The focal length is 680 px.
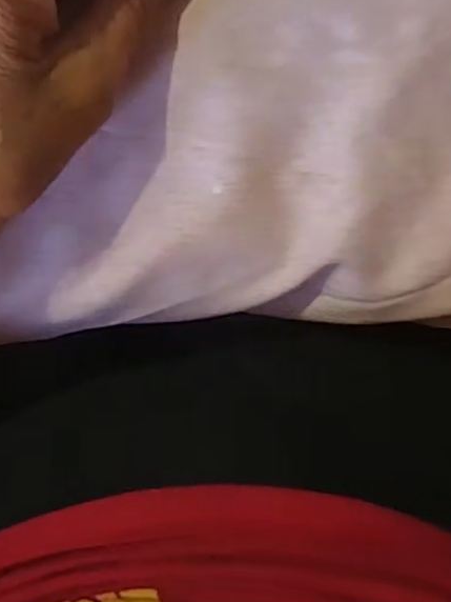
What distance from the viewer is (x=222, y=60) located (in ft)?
0.777

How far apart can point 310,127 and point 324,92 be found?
1.3 cm

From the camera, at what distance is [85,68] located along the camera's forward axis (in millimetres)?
198

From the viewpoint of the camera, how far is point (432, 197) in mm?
244

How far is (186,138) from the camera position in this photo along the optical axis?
242 millimetres

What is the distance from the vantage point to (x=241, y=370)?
32.6 centimetres

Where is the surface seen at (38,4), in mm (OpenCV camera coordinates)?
(-52, -83, 181)

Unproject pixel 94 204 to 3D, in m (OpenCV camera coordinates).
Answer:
(-0.049, -0.036, 0.246)

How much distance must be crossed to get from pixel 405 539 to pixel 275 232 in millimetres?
112

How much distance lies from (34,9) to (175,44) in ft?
0.221

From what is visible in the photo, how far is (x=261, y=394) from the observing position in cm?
32.9

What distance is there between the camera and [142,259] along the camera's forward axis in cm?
24.6

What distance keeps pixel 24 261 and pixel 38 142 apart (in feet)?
0.212

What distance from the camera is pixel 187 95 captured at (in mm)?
239

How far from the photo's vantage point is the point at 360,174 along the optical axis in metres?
0.241

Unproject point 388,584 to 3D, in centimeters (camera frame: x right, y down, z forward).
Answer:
(4.8, 8.6, 22.8)

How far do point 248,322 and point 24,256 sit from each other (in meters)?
0.118
